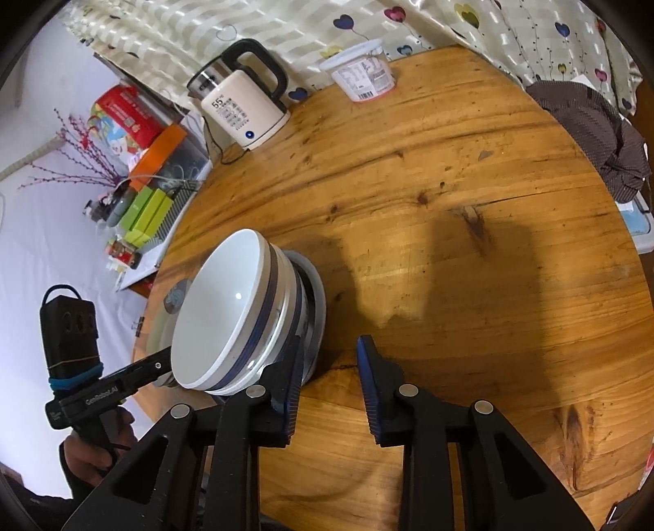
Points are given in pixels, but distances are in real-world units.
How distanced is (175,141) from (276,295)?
867 millimetres

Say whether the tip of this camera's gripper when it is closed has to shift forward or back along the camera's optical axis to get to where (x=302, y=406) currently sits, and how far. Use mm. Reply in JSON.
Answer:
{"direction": "forward", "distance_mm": 35}

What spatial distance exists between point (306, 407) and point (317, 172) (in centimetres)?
26.1

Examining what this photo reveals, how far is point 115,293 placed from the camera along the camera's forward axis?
95.4cm

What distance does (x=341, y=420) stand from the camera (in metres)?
0.144

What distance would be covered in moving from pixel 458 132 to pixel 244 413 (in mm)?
282

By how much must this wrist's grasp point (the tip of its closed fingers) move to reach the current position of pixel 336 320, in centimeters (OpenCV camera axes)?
(0.6, -0.5, 5.5)

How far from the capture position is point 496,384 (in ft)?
0.344

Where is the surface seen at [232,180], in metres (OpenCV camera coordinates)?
(-0.198, -0.205, 0.476)

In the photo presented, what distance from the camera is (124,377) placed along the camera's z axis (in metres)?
0.128

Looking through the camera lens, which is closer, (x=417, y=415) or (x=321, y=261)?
(x=417, y=415)

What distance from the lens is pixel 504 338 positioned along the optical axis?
113mm

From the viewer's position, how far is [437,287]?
0.497 feet

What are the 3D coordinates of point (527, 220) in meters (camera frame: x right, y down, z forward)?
(0.139, -0.040, 0.130)

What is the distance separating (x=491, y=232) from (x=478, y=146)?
100 mm

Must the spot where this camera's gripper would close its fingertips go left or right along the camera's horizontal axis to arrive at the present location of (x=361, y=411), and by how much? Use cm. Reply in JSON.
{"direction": "right", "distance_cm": 2.1}

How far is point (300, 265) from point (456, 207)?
0.125 metres

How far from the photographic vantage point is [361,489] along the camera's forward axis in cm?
11.3

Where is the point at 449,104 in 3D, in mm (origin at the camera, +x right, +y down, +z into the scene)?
(150, -212, 227)

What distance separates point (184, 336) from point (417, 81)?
1.513 ft

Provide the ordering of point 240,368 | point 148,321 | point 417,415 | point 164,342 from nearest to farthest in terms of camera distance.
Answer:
point 417,415 < point 240,368 < point 164,342 < point 148,321

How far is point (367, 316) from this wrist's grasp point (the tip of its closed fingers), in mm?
51

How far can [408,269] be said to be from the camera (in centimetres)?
16.9

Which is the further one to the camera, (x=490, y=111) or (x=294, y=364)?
(x=490, y=111)

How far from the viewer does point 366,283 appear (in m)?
0.184

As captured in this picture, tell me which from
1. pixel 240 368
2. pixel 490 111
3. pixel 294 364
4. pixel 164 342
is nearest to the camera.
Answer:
pixel 294 364

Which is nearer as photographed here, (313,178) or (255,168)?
(313,178)
